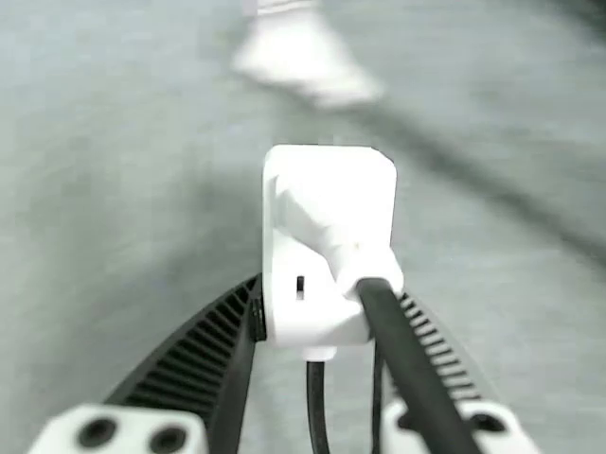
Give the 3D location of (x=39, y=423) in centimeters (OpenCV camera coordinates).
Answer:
(-14.1, 10.5, 22.9)

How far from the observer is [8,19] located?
0.665 ft

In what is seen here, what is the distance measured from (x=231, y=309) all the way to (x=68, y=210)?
0.449ft

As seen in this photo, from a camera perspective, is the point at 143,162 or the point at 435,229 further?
the point at 143,162

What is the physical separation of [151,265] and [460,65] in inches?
6.10

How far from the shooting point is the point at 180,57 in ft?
0.60

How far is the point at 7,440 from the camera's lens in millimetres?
238

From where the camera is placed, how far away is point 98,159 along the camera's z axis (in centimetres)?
19.9

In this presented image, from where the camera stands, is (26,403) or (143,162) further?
(26,403)

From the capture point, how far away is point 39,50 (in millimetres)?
200

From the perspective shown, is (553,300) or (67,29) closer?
(553,300)

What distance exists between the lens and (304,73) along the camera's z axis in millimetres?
171

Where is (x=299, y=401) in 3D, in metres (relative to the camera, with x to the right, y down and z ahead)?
(-0.001, 0.077, 0.188)

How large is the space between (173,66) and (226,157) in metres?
0.04

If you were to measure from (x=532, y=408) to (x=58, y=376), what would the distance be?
223mm

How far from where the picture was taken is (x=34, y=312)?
22.1 cm

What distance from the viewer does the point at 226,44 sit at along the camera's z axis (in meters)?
0.18
